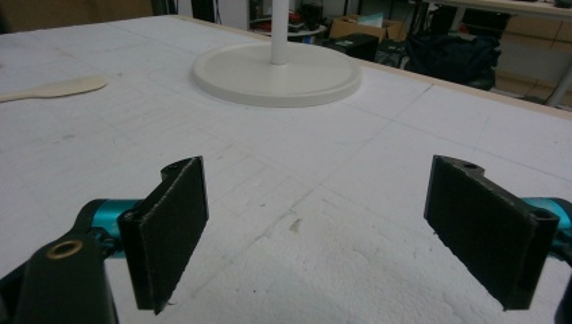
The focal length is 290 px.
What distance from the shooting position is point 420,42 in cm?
109.0

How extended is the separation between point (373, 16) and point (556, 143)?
2.687 meters

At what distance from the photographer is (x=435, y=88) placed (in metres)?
0.353

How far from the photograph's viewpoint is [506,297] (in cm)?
6.9

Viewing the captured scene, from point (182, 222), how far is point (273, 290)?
0.236 feet

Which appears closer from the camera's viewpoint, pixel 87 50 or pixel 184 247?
pixel 184 247

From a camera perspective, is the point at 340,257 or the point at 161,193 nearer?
the point at 161,193

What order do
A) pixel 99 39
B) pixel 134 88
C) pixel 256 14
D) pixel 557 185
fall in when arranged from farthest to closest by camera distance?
pixel 256 14 → pixel 99 39 → pixel 134 88 → pixel 557 185

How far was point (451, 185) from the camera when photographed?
0.088 metres

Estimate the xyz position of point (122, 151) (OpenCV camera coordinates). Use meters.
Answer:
(-0.123, -0.007, 0.219)

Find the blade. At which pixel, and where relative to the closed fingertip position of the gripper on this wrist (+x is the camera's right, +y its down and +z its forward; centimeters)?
(58, 88), offset (-24.9, -8.4, 19.5)

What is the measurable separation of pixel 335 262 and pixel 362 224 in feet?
0.106

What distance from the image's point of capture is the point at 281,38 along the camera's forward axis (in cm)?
34.5

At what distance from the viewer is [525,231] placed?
6.3 centimetres

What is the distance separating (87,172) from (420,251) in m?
0.215

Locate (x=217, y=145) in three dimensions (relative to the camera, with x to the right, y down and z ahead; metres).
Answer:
(-0.053, -0.013, 0.231)

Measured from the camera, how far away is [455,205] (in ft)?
0.284

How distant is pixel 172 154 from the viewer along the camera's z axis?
21.8 cm
